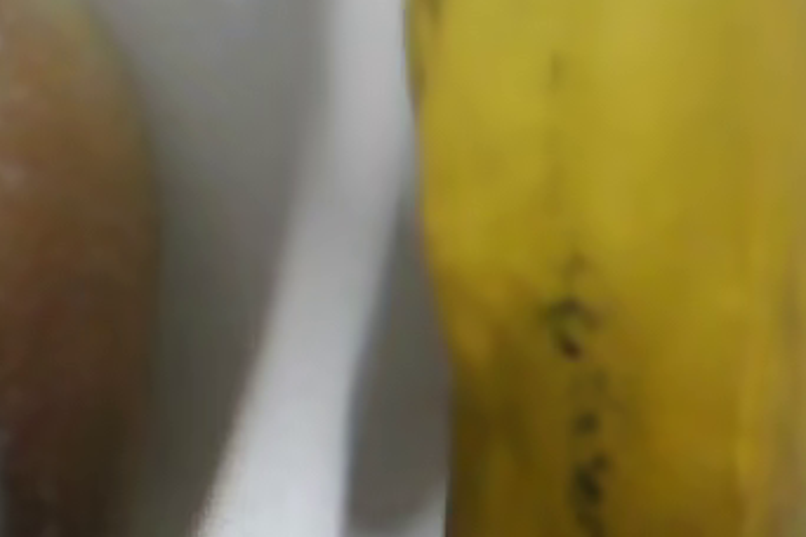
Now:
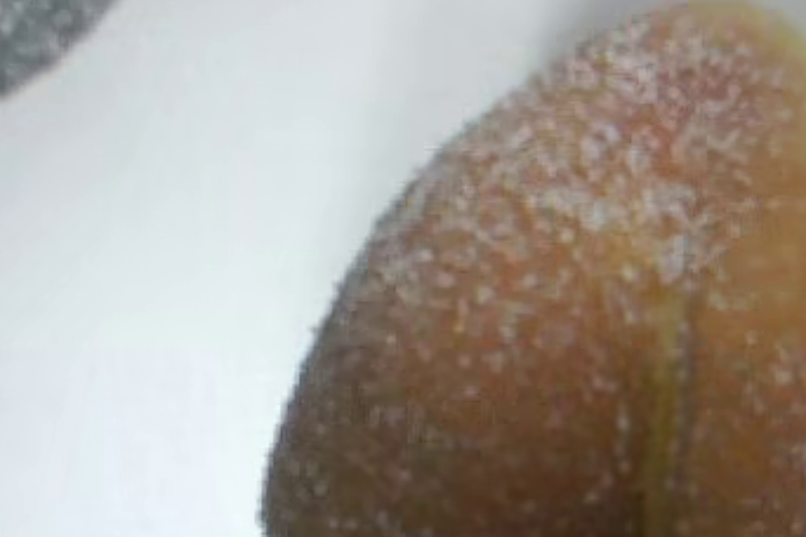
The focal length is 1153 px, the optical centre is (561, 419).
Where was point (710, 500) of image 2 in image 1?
moved
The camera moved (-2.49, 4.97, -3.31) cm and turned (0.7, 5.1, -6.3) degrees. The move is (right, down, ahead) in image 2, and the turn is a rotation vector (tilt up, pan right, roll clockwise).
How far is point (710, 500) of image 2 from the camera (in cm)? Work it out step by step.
Match in image 1: it moved, so can't triangulate
Depth ≈ 9.7 cm
